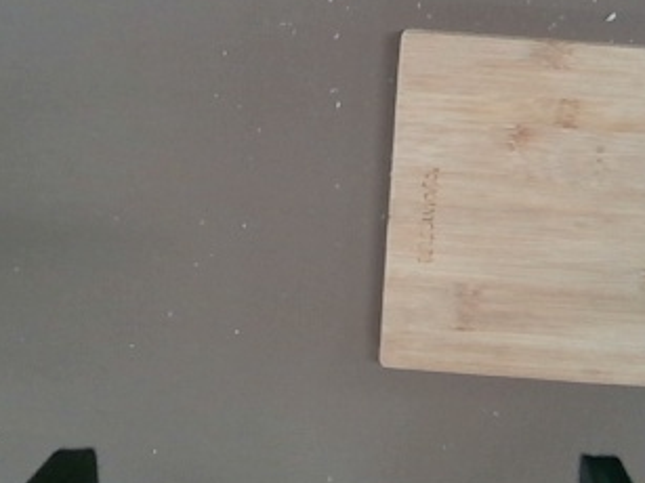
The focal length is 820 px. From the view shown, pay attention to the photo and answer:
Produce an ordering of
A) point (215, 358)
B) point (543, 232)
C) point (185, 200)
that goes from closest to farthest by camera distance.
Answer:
1. point (543, 232)
2. point (185, 200)
3. point (215, 358)

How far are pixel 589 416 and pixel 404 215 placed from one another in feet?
0.70

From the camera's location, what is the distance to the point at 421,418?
614 mm

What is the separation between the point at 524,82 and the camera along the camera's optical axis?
500 millimetres

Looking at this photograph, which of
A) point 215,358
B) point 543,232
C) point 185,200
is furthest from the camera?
point 215,358

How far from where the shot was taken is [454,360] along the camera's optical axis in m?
0.58

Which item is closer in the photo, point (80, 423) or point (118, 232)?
point (118, 232)

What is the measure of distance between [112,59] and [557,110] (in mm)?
292

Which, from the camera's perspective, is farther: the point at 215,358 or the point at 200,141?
the point at 215,358

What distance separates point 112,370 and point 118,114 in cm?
19.6

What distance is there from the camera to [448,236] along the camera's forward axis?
1.780ft

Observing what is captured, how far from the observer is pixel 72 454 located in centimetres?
15.0

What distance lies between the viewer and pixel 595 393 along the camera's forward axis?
1.932ft

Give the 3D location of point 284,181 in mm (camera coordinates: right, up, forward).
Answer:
(-25, 41, 558)

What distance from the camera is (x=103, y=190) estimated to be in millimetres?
576

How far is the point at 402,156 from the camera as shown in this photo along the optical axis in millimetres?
528

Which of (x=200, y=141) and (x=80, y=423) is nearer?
(x=200, y=141)

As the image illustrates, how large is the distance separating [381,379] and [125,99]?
0.879 feet

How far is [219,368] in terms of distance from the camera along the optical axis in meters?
0.62

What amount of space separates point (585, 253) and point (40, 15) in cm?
39.1

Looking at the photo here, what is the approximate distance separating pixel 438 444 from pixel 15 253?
33.8 centimetres

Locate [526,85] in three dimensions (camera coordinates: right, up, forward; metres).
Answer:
(0.129, 0.099, 0.500)

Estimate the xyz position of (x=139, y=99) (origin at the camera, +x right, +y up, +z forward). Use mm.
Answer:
(-121, 95, 549)
